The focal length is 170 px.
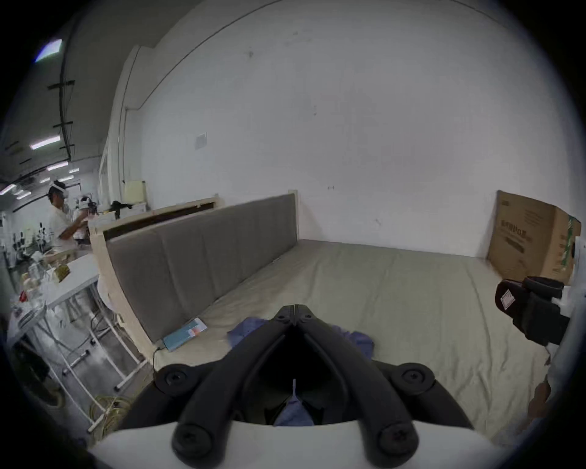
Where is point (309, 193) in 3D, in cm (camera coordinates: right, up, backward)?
(11.8, 30.0, -122.5)

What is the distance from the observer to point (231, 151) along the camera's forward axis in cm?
141.6

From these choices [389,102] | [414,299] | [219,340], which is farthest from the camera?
[389,102]

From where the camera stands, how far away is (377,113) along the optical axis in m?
0.837

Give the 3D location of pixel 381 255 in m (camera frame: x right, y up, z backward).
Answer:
(0.524, -0.122, -0.951)

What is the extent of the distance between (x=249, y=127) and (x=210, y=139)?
0.530 meters

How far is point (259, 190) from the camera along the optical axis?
1.405 metres

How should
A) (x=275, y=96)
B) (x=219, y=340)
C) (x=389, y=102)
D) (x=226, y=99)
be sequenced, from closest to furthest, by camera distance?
(x=219, y=340) → (x=389, y=102) → (x=275, y=96) → (x=226, y=99)

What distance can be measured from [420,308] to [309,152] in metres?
1.115

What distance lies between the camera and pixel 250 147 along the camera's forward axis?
131.5cm

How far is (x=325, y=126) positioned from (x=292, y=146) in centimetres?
28.0

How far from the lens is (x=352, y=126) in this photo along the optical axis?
37.15 inches

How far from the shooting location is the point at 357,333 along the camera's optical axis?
1.438ft

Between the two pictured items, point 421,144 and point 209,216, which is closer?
point 209,216

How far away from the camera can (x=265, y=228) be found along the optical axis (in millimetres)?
913

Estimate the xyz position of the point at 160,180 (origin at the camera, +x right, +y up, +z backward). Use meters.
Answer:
(-2.139, 0.887, -2.191)

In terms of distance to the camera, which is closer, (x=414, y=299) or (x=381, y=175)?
(x=414, y=299)

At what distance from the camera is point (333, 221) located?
1.210 meters

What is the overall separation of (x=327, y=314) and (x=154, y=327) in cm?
57.4

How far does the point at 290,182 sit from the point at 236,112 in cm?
87.5

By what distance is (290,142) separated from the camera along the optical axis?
1.162 meters

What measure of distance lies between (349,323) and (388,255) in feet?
2.038

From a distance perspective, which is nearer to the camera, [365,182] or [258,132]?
[365,182]
